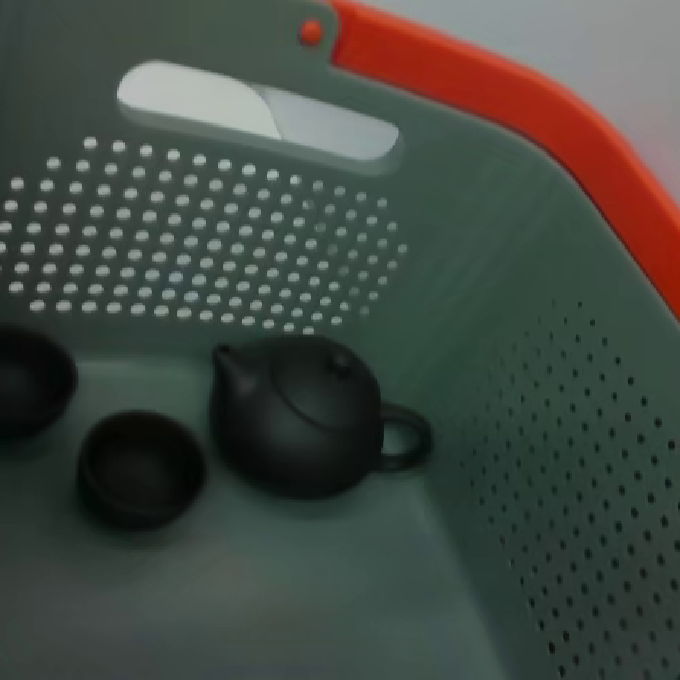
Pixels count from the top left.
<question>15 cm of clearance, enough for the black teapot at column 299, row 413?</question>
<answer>Yes</answer>
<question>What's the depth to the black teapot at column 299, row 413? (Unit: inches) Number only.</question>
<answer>15.6</answer>
